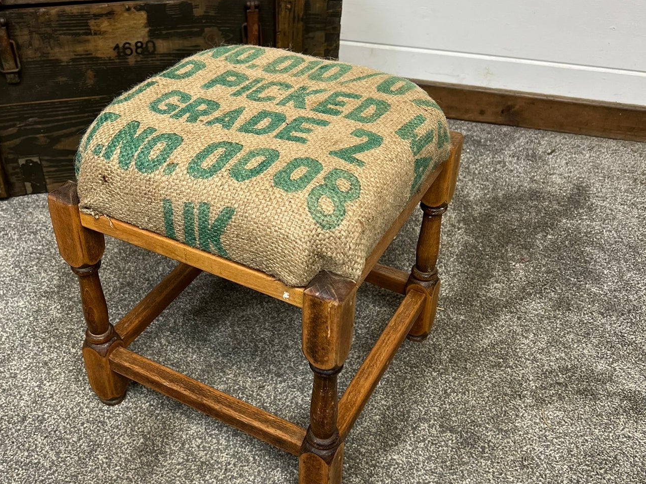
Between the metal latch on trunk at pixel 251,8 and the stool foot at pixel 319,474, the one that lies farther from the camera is the metal latch on trunk.
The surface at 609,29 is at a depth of 1.65 m.
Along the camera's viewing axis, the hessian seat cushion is 0.98 m out.
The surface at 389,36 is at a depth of 1.74 m.
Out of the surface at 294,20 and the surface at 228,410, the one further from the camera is the surface at 294,20.
